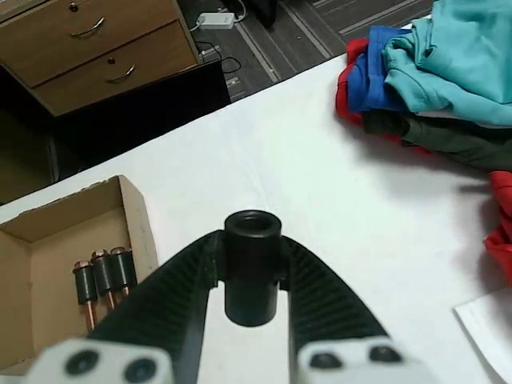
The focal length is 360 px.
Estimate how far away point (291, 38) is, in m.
1.55
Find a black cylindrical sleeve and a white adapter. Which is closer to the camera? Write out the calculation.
Black cylindrical sleeve: pixel (252, 240), depth: about 12.4 cm
White adapter: pixel (218, 18), depth: about 168.3 cm
Compare the depths: 12.4 < 168.3
Closer to the camera: black cylindrical sleeve
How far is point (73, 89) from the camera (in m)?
1.15
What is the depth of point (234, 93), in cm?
146.1
